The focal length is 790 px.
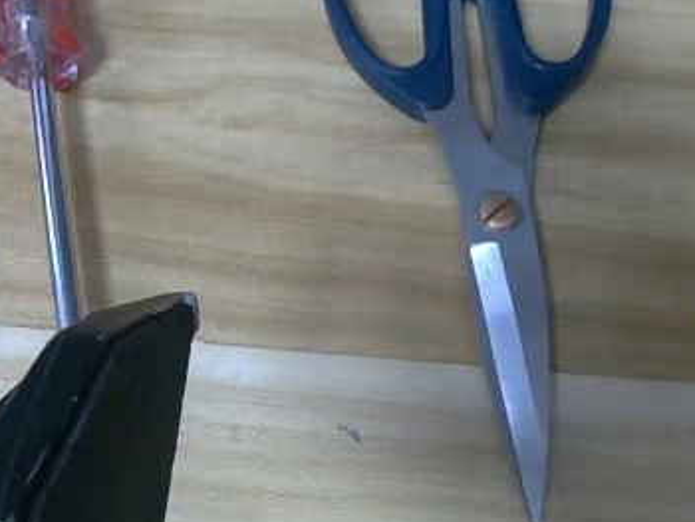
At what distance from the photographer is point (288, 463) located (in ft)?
0.560

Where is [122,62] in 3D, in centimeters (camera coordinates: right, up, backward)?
(-5.8, 5.1, -20.4)

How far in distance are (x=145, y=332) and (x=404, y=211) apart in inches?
4.39

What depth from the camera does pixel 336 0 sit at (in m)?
0.199

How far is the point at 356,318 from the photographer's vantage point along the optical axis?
18.1 cm

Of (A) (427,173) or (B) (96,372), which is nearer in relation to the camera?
(B) (96,372)

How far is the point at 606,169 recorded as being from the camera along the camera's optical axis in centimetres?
19.1

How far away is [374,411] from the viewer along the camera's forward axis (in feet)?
0.570

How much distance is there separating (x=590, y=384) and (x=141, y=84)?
132 millimetres

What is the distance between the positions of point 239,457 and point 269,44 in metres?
0.105

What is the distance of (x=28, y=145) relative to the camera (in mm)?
198

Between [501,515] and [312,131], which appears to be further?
[312,131]

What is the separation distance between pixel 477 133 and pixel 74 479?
140 mm

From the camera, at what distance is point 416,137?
0.641 feet

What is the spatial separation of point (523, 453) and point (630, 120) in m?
0.091

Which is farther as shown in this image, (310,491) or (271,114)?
(271,114)

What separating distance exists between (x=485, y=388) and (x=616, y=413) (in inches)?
1.17

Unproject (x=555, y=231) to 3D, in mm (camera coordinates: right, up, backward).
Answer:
(50, 7, -186)

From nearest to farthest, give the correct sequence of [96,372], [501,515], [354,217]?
1. [96,372]
2. [501,515]
3. [354,217]

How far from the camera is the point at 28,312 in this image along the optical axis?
0.184 metres

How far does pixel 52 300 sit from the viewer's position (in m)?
0.184

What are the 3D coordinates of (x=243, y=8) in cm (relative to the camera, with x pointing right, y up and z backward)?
(-2.8, 6.7, -20.9)

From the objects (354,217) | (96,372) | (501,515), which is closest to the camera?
(96,372)
